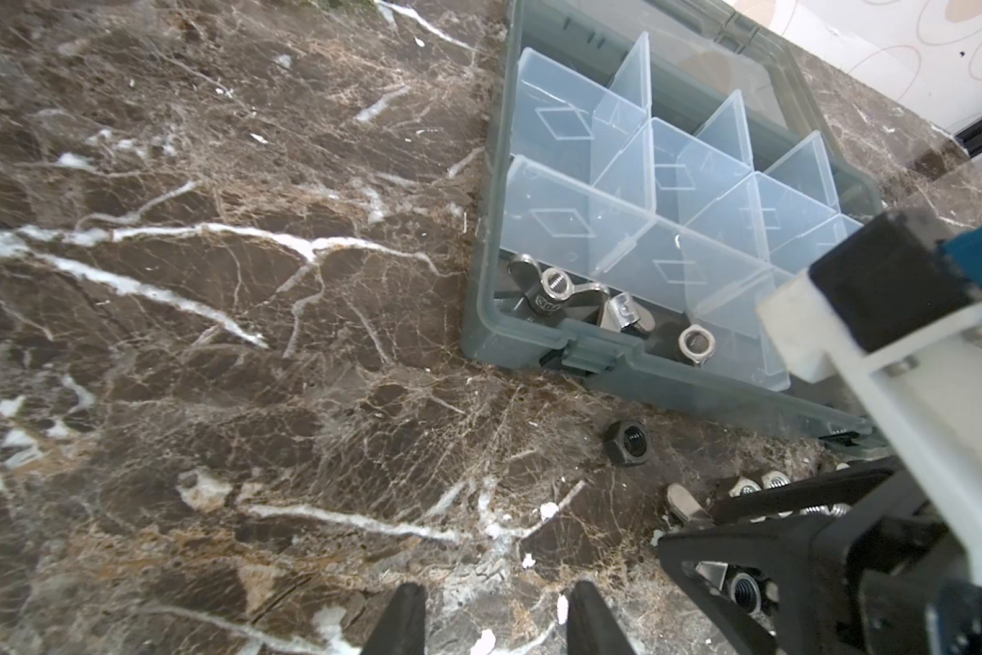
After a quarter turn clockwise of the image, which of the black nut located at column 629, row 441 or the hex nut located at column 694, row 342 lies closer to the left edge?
The black nut
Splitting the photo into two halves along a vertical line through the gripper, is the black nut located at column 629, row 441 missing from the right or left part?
Left
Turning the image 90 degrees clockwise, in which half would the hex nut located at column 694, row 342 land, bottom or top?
Bottom
